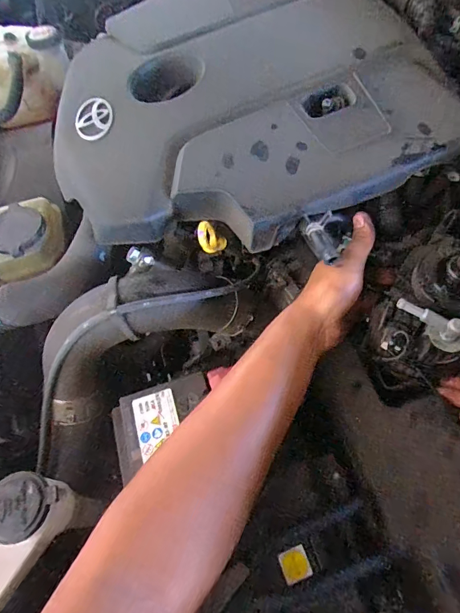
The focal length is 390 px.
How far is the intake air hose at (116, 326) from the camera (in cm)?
42.4
